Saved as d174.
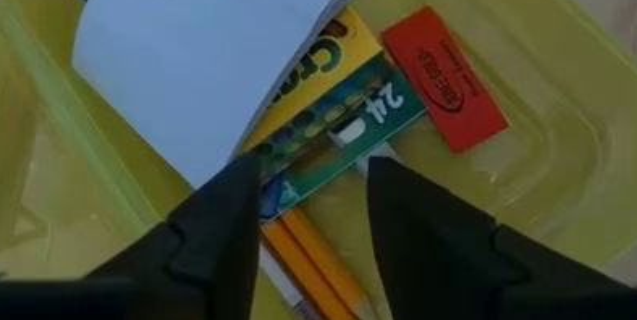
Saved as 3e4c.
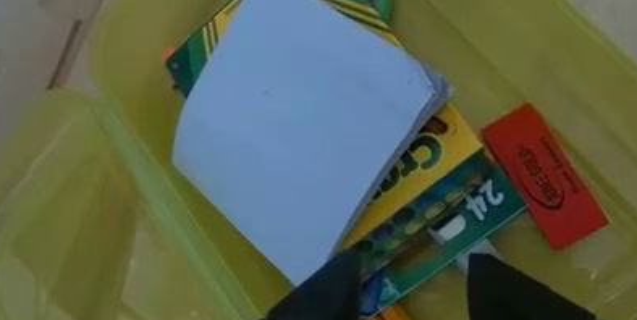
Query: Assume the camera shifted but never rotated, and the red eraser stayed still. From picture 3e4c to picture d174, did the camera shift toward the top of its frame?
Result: No.
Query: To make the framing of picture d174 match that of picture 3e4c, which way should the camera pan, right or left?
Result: Left.
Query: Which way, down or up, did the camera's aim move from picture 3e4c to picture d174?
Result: Down.
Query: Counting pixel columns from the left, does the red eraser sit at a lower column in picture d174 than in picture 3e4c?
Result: Yes.
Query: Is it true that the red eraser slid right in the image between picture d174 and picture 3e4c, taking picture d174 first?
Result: Yes.
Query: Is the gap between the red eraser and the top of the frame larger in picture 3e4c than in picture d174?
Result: Yes.
